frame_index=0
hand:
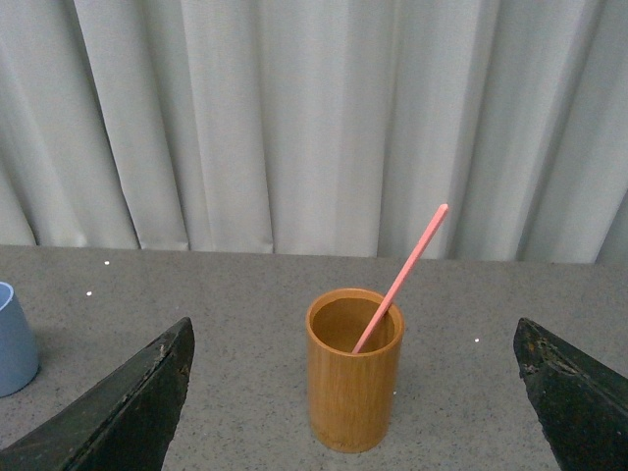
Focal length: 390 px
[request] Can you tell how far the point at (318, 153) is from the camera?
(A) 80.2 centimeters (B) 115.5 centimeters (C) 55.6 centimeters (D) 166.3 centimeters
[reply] (C) 55.6 centimeters
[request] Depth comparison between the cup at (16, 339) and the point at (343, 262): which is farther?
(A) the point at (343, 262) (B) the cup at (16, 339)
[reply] (A) the point at (343, 262)
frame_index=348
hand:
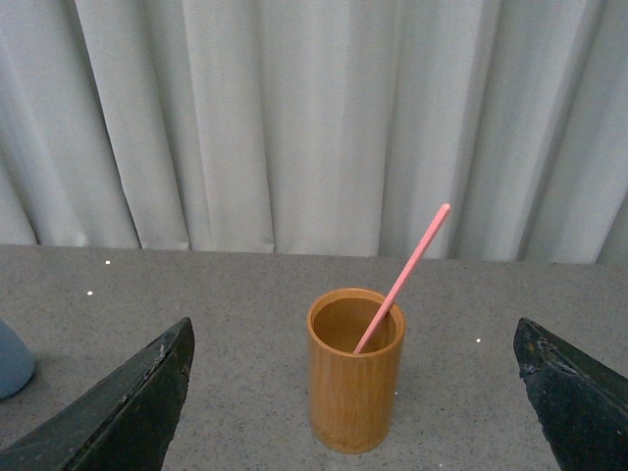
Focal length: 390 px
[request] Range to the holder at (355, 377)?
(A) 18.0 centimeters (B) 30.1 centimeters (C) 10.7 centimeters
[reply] (B) 30.1 centimeters
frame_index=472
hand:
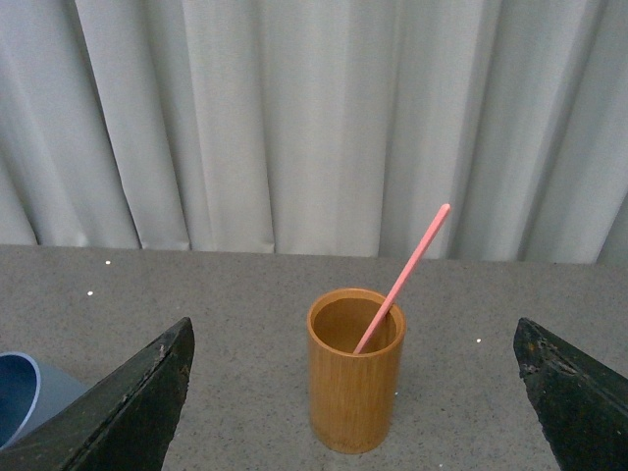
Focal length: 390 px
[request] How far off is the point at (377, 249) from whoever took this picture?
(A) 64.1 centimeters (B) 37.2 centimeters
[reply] (A) 64.1 centimeters
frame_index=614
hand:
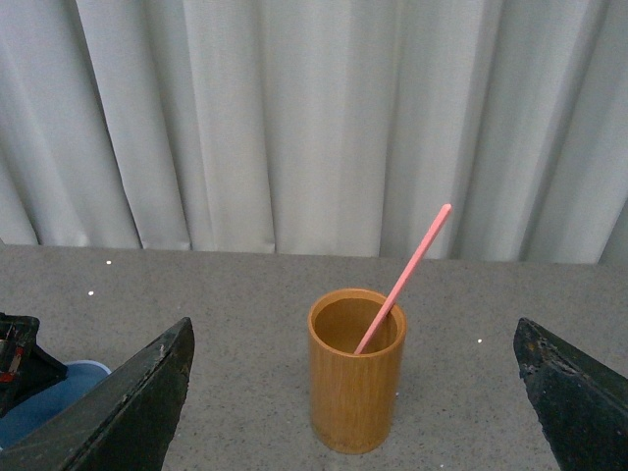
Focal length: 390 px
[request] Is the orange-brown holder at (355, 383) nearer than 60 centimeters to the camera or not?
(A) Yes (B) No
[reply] (A) Yes
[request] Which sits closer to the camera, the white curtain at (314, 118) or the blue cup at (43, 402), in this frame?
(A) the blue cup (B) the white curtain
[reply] (A) the blue cup
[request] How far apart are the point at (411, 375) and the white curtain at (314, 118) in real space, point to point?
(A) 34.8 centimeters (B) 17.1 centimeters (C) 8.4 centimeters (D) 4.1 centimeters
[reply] (A) 34.8 centimeters
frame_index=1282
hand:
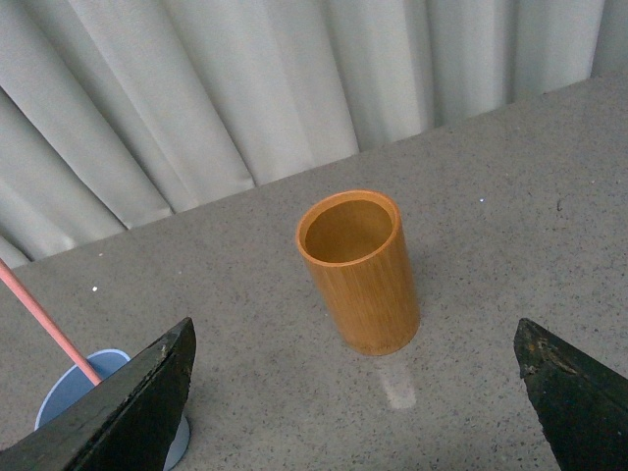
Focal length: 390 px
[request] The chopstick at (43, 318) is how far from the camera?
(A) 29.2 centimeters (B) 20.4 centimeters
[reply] (A) 29.2 centimeters
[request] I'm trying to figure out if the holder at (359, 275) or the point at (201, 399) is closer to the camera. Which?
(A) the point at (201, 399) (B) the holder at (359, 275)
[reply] (B) the holder at (359, 275)
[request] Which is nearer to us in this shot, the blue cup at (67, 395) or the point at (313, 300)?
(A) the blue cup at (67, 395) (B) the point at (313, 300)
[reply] (A) the blue cup at (67, 395)
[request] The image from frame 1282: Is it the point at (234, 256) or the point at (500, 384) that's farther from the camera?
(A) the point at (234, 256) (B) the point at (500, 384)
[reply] (A) the point at (234, 256)
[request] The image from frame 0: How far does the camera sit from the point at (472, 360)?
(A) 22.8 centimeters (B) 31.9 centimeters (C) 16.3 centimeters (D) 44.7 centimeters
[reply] (D) 44.7 centimeters
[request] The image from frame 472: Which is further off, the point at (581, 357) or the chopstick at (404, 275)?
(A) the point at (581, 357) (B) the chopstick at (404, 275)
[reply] (B) the chopstick at (404, 275)
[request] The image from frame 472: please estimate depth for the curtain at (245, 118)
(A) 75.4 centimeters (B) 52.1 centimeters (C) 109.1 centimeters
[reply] (B) 52.1 centimeters
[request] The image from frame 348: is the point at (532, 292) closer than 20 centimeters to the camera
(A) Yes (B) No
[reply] (B) No
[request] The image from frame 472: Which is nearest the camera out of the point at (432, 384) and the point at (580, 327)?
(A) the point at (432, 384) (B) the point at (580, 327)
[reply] (A) the point at (432, 384)
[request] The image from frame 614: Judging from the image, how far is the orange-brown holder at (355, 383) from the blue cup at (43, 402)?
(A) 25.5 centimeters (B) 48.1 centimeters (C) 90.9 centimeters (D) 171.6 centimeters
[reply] (A) 25.5 centimeters
